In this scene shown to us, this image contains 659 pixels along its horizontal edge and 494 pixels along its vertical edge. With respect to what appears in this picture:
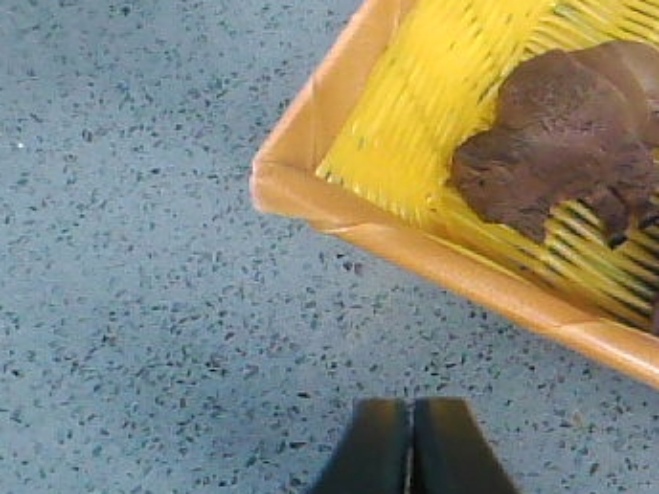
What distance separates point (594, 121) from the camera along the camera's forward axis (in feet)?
0.867

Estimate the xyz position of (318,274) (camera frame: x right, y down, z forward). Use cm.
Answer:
(-0.3, 0.9, 29.4)

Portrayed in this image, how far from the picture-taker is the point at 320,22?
0.335 meters

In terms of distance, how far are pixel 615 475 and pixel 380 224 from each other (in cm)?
11.1

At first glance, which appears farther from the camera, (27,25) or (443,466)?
(27,25)

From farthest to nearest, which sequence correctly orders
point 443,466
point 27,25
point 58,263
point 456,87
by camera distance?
point 27,25
point 58,263
point 456,87
point 443,466

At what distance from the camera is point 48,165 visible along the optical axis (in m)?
0.316

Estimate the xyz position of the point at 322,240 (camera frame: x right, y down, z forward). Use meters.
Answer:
(-0.002, -0.002, 0.298)

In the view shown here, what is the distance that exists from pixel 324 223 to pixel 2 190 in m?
0.145

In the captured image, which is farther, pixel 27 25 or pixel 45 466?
pixel 27 25

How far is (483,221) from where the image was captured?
27.5 cm

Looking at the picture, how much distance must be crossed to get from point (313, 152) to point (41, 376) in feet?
0.385

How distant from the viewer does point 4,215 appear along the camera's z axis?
1.013 ft

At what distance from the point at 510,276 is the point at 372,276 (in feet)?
0.292

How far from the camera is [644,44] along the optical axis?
0.948 ft

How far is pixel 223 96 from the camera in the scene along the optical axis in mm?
324

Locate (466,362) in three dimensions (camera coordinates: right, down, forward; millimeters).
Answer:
(41, 35, 279)

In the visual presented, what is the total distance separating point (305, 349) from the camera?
0.284 meters

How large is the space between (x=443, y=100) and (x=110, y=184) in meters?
0.113

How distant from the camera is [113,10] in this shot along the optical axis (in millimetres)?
339

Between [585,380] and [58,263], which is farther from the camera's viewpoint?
[58,263]

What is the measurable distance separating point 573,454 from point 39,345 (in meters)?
0.160

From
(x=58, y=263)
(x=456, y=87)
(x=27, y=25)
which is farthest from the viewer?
(x=27, y=25)
